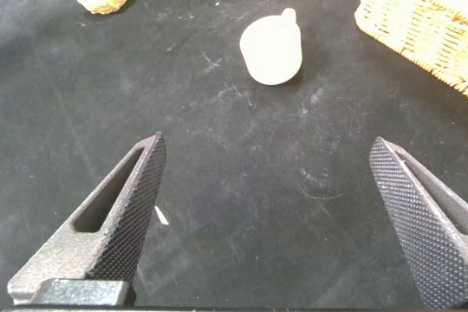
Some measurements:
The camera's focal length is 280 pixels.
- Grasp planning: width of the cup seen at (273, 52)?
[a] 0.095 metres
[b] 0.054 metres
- b
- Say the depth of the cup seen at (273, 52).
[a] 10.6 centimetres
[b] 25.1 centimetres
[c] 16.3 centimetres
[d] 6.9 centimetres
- b
